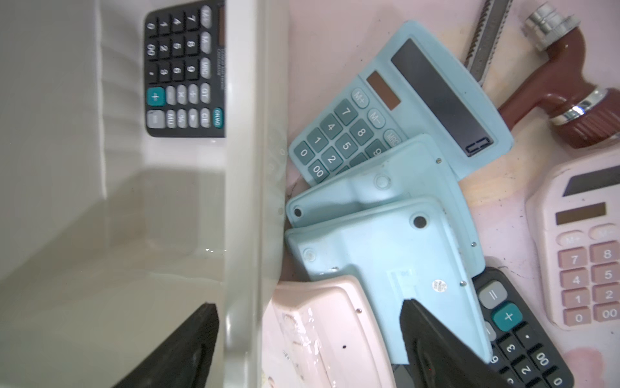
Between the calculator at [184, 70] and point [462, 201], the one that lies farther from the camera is the calculator at [184, 70].
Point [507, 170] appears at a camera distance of twenty centimetres.
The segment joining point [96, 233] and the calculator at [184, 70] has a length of seventeen centimetres.
